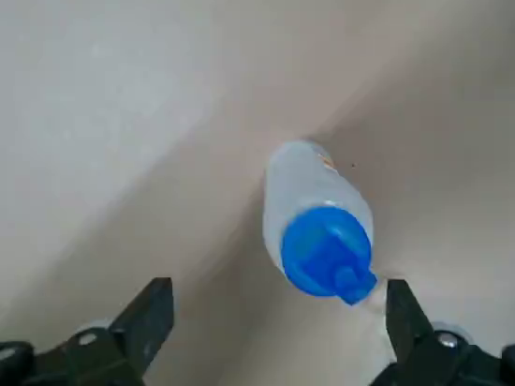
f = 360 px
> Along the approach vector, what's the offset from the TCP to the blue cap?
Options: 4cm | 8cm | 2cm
8cm
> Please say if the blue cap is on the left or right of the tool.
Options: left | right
right
